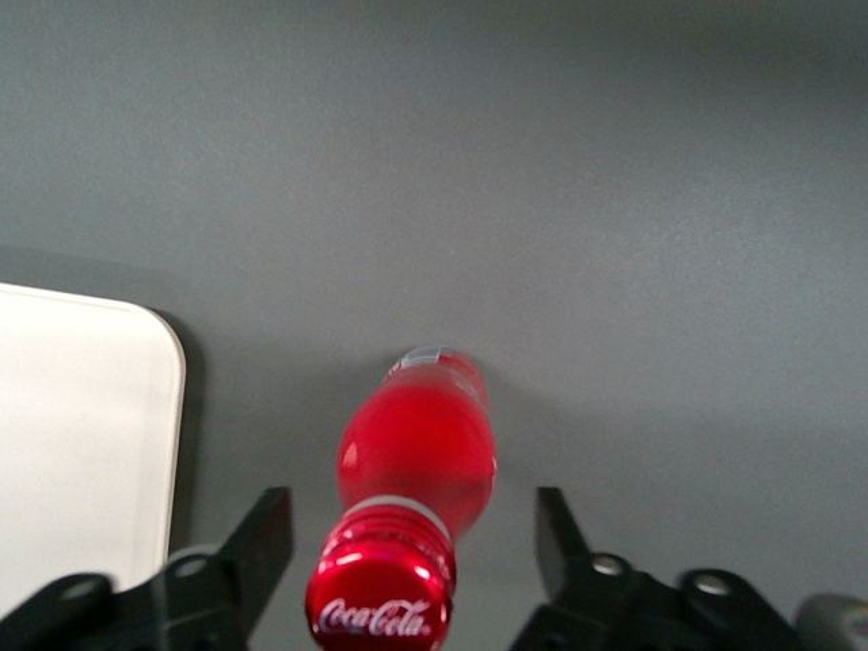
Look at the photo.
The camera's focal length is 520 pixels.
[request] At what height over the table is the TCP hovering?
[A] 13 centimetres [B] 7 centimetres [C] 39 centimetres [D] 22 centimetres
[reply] [A]
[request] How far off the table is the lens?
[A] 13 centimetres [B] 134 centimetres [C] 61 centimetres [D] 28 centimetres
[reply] [D]
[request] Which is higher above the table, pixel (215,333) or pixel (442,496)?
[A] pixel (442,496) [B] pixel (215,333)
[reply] [A]
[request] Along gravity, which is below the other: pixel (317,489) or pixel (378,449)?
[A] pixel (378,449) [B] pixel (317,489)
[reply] [B]
